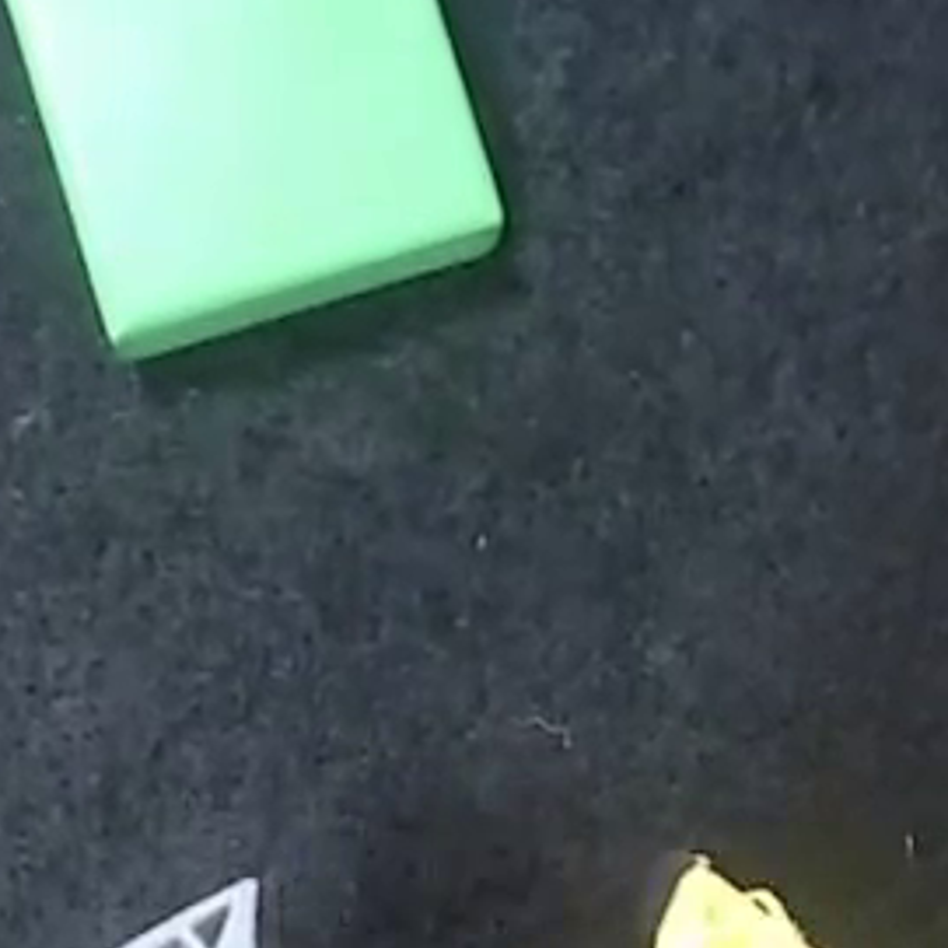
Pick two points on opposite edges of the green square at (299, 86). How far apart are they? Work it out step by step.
True size ≈ 3.8 cm
Edge pixels: (58, 160), (446, 41)
Size in pixels = sqrt((446 - 58)^2 + (160 - 41)^2) = 406 px
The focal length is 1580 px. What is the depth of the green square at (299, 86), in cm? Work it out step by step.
Distance = focal length * true size / size in pixels = 1580 * 3.8 / 406 = 14.8 cm
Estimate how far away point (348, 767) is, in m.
0.155
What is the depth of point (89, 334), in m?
0.159
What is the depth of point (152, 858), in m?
0.155
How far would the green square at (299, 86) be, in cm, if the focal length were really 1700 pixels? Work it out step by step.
Distance = focal length * true size / size in pixels = 1700 * 3.8 / 406 = 15.9 cm
